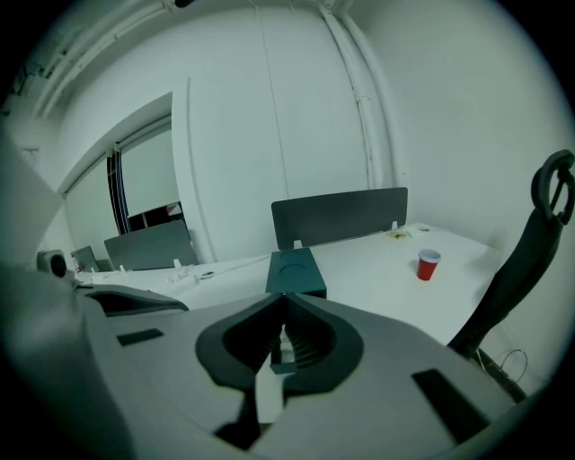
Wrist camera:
**Depth difference? the grey divider panel at column 340, row 216 vs. the box at column 296, row 272.**
25.7 centimetres

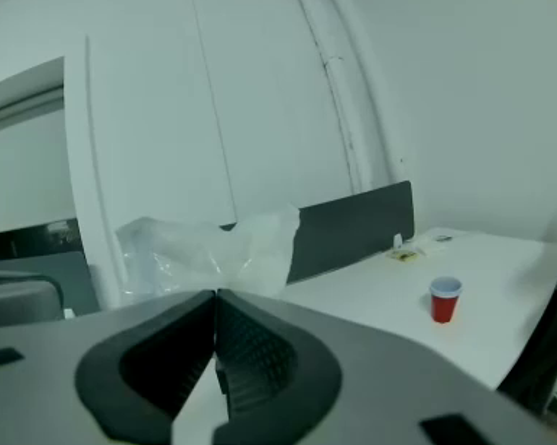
**Depth difference? the point at column 352, row 268 vs. the point at column 117, row 202.**
20.4 centimetres

